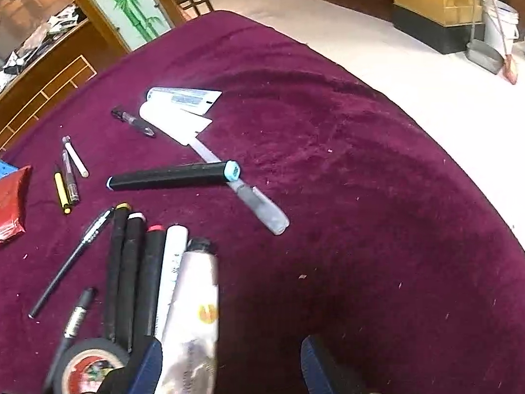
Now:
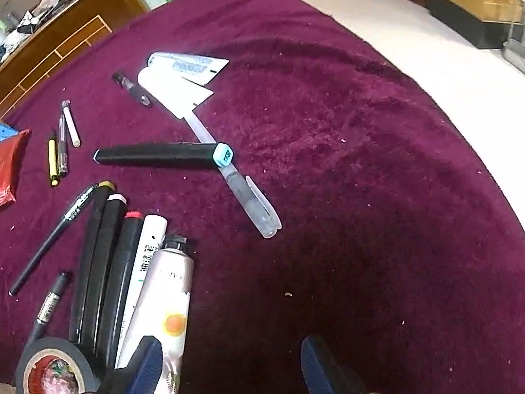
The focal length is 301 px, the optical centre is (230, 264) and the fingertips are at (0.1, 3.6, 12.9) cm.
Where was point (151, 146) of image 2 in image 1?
[162, 170]
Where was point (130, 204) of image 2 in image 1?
[148, 221]
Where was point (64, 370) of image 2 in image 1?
[101, 373]
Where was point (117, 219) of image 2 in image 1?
[140, 234]
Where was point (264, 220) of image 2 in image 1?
[275, 220]
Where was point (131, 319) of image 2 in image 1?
[168, 314]
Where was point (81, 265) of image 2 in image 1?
[108, 277]
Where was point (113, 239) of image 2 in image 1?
[138, 251]
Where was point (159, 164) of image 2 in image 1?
[172, 185]
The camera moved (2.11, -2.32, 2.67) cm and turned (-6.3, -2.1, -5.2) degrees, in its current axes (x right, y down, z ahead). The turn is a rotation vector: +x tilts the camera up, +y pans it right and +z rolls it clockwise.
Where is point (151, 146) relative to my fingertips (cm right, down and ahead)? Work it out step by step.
Match in image 1: (162, 170)
Lens distortion: too large to triangulate
Depth ≈ 21.2 cm
Right of the camera ≈ -6.1 cm
Down from the camera ≈ -9.1 cm
From the fingertips = (right, down, depth) - fingertips = (-6.1, -9.1, 21.2) - (0.1, 3.6, 12.9) = (-6.2, -12.7, 8.3) cm
Would closing now pinch that exact spot? no
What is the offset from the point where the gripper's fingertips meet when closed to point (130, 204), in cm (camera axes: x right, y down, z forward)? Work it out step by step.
Match in image 1: (148, 221)
Lens distortion: too large to triangulate
Depth ≈ 21.9 cm
Right of the camera ≈ -7.7 cm
Down from the camera ≈ -4.7 cm
From the fingertips = (right, down, depth) - fingertips = (-7.7, -4.7, 21.9) - (0.1, 3.6, 12.9) = (-7.8, -8.3, 9.0) cm
Would closing now pinch that exact spot? no
